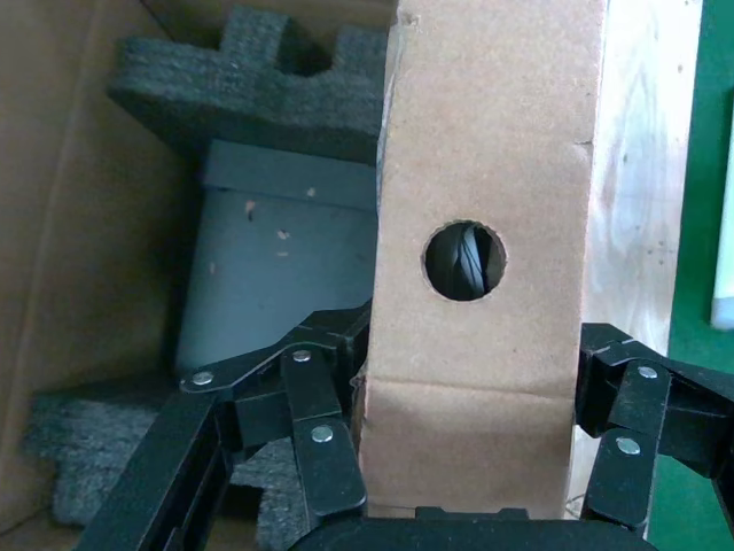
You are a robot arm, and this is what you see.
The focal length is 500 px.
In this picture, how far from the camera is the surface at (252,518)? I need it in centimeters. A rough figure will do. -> About 39 centimeters
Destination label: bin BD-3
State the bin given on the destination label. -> Bin BD-3
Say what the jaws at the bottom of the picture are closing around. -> They are around a brown cardboard box with a round hole in it.
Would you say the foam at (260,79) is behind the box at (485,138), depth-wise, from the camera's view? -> Yes
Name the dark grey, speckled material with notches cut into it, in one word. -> Foam
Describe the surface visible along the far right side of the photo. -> A plain green surface
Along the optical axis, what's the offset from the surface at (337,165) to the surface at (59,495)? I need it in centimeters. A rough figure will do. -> About -8 centimeters
